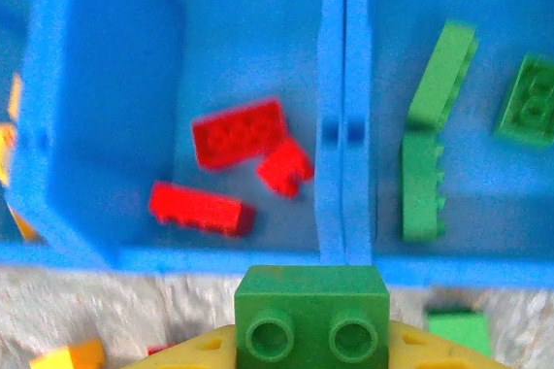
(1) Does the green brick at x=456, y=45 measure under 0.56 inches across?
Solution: No.
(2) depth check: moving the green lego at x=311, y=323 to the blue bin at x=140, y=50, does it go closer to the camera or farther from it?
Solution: Farther.
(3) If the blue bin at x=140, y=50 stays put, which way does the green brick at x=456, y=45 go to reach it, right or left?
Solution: Left.
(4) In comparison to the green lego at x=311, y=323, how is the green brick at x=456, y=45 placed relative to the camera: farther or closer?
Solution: Farther.
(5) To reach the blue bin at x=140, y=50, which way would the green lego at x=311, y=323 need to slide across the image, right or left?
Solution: Left.
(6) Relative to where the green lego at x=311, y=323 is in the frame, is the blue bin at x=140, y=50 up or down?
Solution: Up.
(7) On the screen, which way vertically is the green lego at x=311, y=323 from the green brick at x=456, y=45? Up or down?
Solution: Down.
